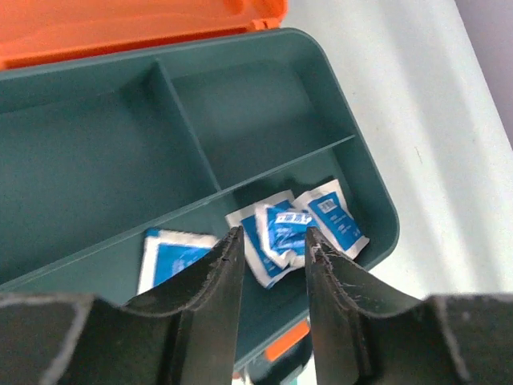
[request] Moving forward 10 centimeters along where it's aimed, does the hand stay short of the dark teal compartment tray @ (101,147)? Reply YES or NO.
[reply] NO
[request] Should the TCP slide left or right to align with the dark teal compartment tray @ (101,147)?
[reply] left
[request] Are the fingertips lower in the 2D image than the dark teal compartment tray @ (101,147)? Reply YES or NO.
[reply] YES
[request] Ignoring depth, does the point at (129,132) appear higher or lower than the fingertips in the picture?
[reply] higher
